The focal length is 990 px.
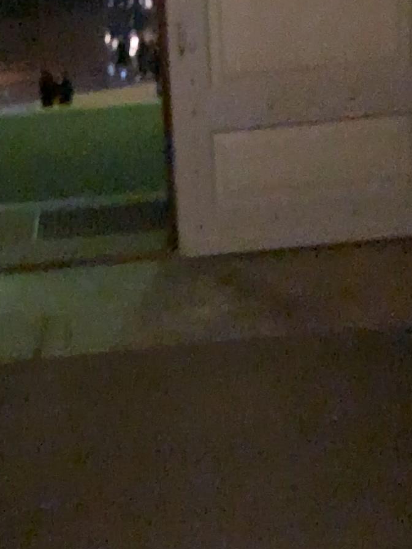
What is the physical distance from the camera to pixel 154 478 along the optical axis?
3027 millimetres

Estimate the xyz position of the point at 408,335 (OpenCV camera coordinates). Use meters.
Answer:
(0.81, 0.25, 4.05)

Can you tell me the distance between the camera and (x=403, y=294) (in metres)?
4.51

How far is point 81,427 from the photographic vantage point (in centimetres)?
338

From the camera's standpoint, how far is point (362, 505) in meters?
2.84

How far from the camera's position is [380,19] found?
4907 millimetres

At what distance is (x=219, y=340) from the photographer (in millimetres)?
4104

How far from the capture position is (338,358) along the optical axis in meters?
3.86

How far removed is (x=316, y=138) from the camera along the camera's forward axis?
5.04 metres

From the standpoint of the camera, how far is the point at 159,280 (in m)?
4.88
